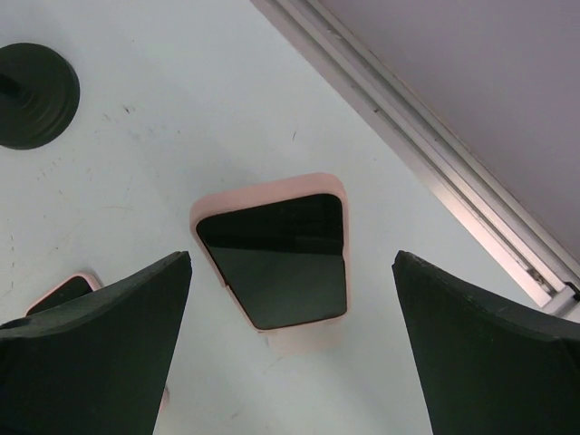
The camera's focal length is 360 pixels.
To slide the phone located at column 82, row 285 toward the centre of the photo, which side of it should you push on, right or left?
Answer: left
If the arm jogs its gripper a bit to the left in the camera image, does that move it toward or away from the phone?
Answer: toward
